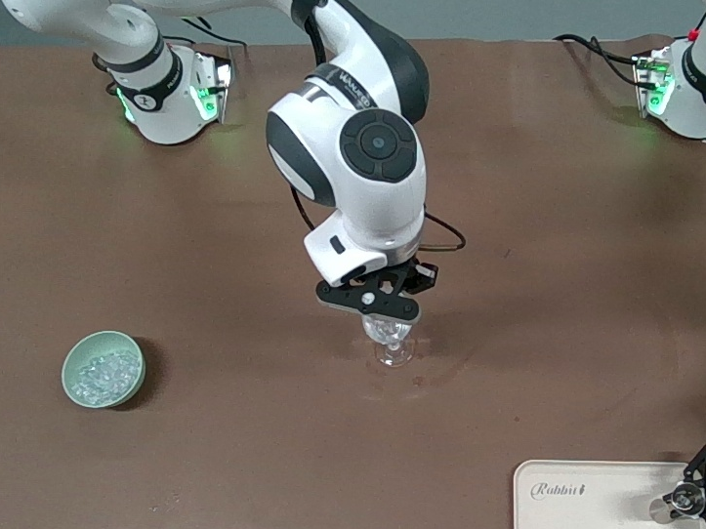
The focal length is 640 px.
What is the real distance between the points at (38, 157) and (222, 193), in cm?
39.1
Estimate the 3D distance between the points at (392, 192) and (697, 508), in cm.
66.9
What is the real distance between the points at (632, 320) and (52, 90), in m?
1.271
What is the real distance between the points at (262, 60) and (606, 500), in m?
1.118
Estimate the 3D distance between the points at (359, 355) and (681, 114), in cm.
77.3
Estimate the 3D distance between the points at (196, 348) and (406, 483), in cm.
44.5
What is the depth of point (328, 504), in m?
1.046
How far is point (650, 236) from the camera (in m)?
1.196
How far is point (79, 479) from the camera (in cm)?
106.4
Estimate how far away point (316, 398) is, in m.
1.107
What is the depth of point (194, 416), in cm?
110.1
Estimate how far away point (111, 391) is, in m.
1.083
